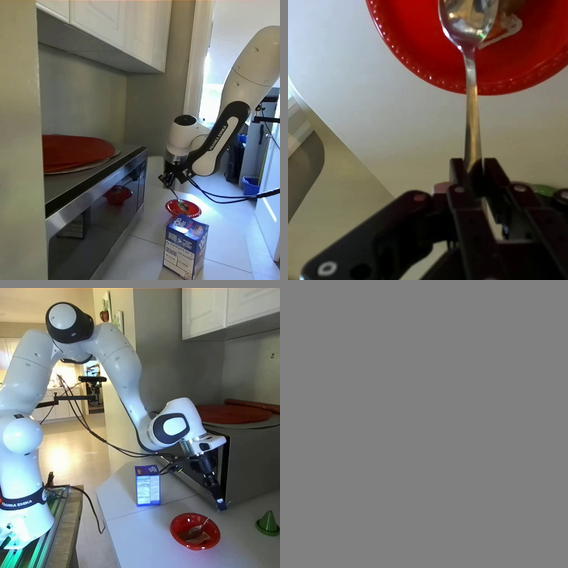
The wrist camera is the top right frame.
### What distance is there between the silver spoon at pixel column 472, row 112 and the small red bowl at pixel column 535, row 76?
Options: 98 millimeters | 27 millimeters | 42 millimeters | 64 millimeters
64 millimeters

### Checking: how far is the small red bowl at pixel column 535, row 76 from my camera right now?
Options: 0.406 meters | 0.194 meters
0.194 meters

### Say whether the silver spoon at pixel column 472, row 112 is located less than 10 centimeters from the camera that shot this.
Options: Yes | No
No

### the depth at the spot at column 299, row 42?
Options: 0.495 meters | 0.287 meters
0.287 meters

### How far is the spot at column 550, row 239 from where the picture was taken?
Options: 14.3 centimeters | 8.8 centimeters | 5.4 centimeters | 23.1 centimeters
8.8 centimeters

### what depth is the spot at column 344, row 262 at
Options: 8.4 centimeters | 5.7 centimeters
8.4 centimeters

